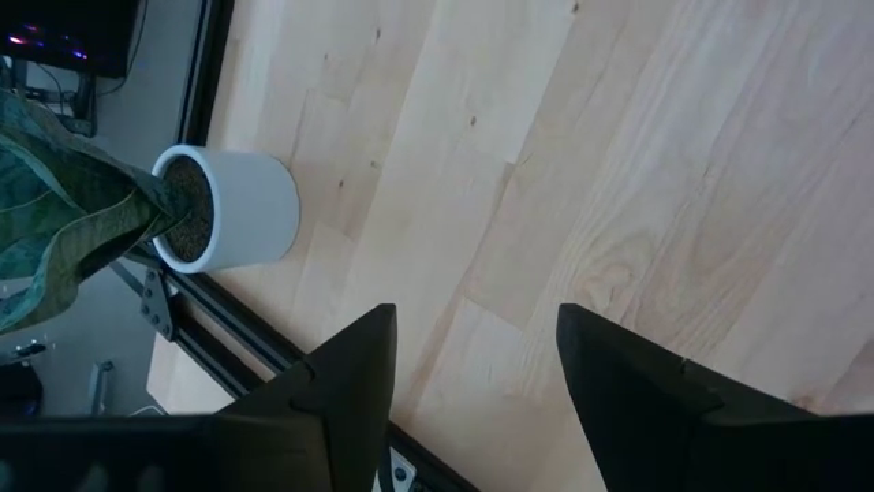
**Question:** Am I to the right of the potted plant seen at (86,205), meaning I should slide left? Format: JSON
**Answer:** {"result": true}

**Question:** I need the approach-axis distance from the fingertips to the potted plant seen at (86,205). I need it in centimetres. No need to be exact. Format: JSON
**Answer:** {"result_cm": 14}

